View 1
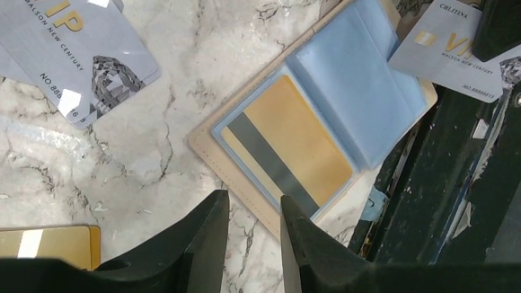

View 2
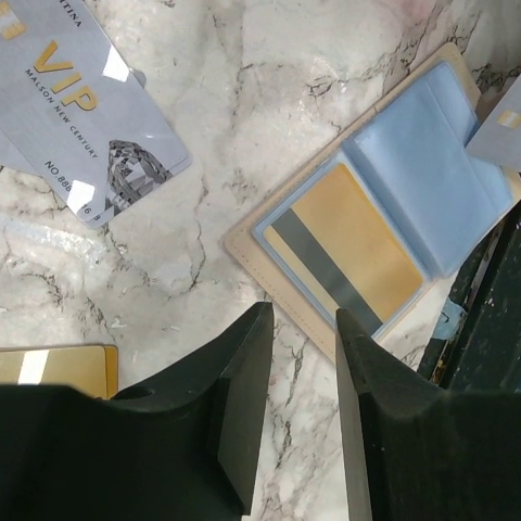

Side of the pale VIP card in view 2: left.
